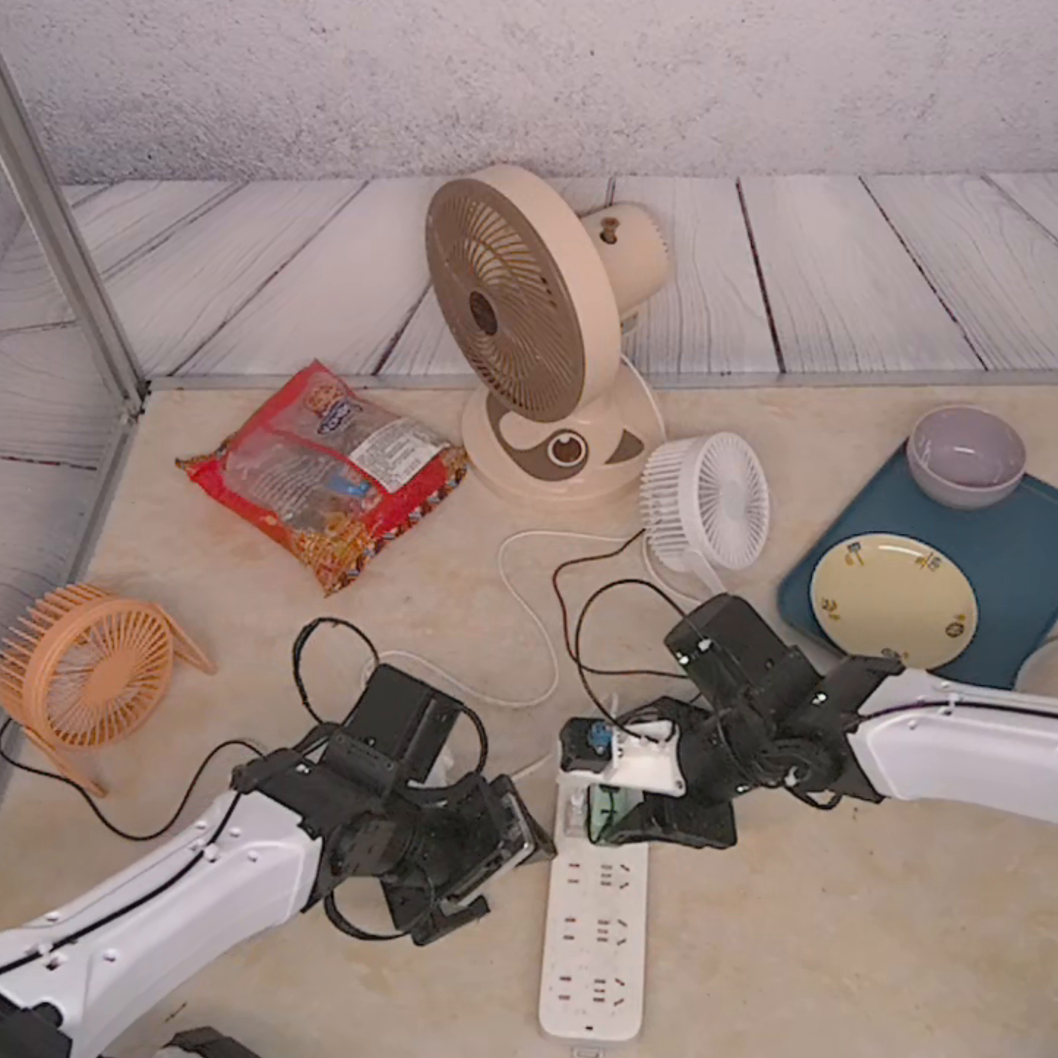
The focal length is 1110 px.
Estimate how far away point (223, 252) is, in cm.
114.5
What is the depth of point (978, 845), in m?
0.896
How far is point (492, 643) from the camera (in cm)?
102.4
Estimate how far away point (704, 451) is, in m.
0.993
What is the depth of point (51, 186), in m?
1.063
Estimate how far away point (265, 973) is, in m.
0.836
